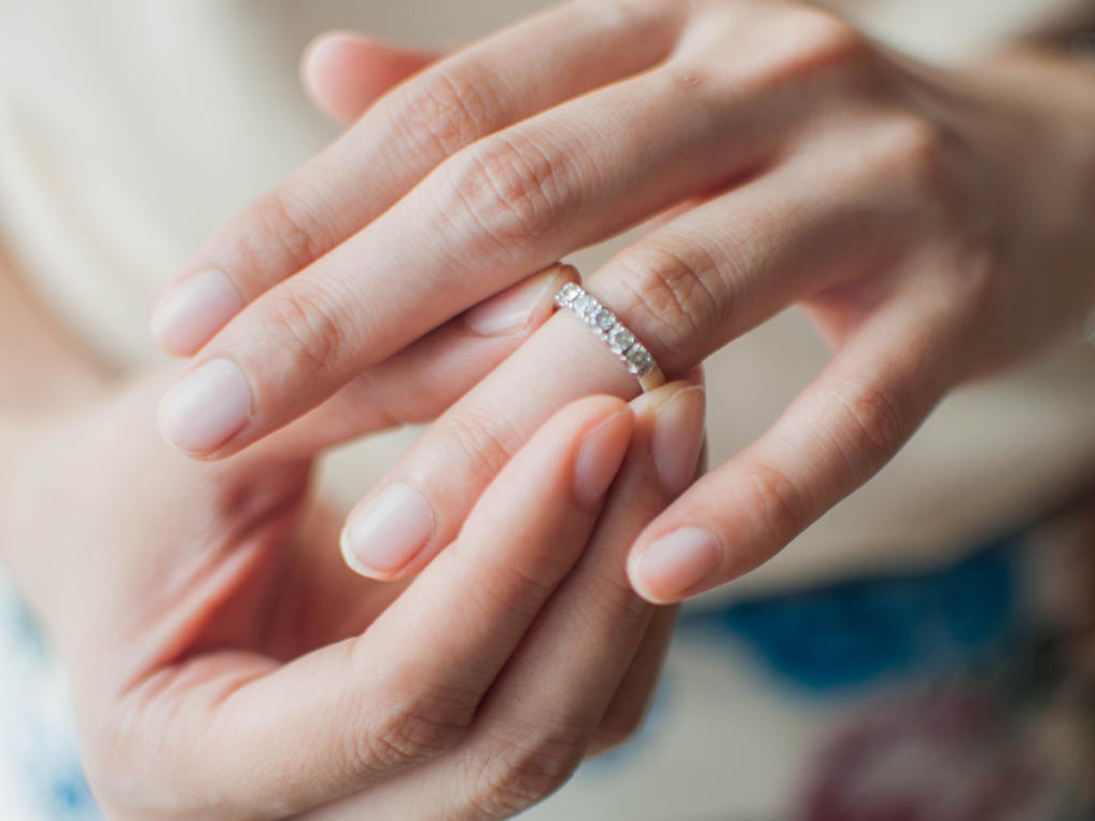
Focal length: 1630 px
depth of the ring at pixel (612, 335)
(Unit: inches)
Answer: 8.1 inches
I want to know how far the ring at pixel (612, 335) is from the spot at (563, 736). (Unit: inches)
Answer: 2.1 inches
Checking: how far is the spot at (563, 736) from my camera right now? (Unit: inches)
Answer: 8.3 inches
Can you tell how far the spot at (810, 88) is from the camera? (Unit: inches)
Answer: 8.8 inches
Where along the depth axis is the spot at (714, 515), counting from the camera? (Unit: inches)
Answer: 7.9 inches
what depth is the spot at (518, 581) at
(Unit: inches)
Answer: 7.8 inches
How long would a straight line from the spot at (518, 581) to the spot at (714, 515) be? (Unit: inches)
Answer: 1.0 inches
